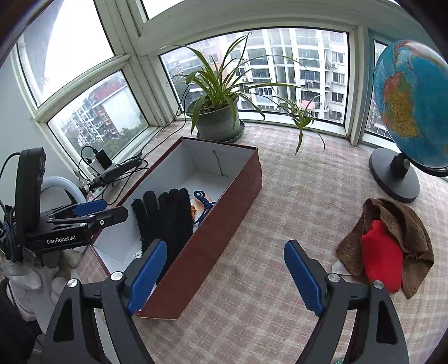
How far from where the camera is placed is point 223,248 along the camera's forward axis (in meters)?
0.280

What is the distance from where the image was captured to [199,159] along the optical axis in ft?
1.287

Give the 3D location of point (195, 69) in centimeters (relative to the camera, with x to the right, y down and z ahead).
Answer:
(-10.0, -42.7, 47.0)

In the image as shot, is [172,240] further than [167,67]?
No

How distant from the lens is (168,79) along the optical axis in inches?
21.49

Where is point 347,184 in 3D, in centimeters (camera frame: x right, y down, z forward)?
(26.1, -2.0, 30.1)

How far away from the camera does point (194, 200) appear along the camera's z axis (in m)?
0.306

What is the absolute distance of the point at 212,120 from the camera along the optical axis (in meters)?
0.402

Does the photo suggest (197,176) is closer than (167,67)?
Yes

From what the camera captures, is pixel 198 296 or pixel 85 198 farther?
pixel 85 198

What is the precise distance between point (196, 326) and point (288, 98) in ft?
1.896

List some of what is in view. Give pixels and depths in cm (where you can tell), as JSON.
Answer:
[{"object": "crumpled brown cloth", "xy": [403, 221]}, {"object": "checked tablecloth", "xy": [280, 224], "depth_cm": 29.2}, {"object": "red soft pouch", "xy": [383, 260]}]

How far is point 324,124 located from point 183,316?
0.569 meters

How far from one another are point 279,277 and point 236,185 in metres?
0.157

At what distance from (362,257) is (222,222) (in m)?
0.240

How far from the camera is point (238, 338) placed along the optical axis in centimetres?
18.7

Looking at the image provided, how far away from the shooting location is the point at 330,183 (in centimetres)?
31.6

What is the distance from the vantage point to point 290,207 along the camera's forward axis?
30.8 cm
